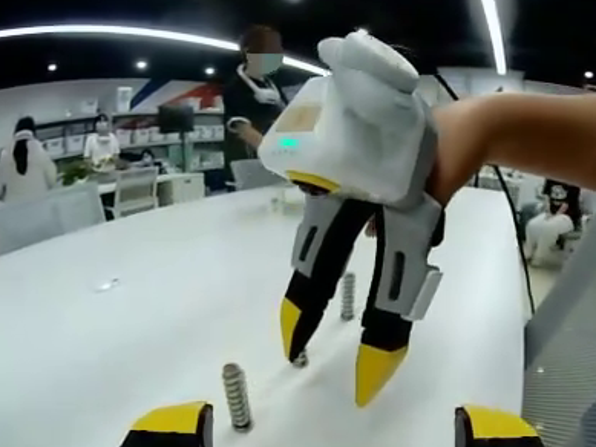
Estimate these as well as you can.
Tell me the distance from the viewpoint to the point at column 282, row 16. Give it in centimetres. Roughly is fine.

approx. 368cm

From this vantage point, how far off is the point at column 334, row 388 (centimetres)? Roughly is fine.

approx. 25cm

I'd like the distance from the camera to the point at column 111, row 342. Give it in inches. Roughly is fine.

approx. 12in

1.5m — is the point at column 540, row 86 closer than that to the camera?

no

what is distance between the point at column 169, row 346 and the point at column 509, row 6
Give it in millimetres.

approx. 4262mm

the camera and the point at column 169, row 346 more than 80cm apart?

no

